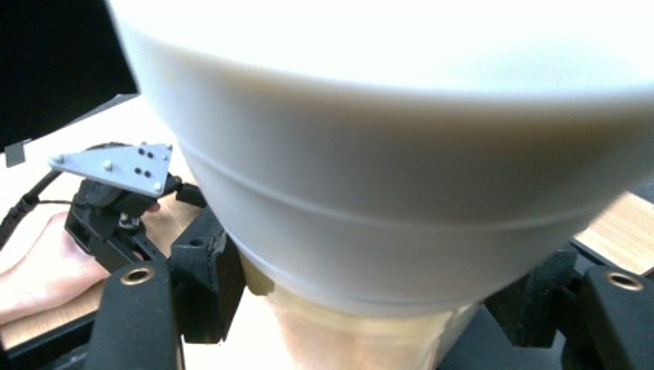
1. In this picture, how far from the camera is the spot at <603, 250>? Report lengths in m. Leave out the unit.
0.317
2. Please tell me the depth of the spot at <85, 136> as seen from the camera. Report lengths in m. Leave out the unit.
0.435
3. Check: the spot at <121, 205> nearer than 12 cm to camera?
No
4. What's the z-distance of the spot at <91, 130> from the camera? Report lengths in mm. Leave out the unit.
443
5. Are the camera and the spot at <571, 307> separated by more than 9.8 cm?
No
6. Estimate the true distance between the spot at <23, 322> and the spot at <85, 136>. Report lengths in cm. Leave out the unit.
24.3
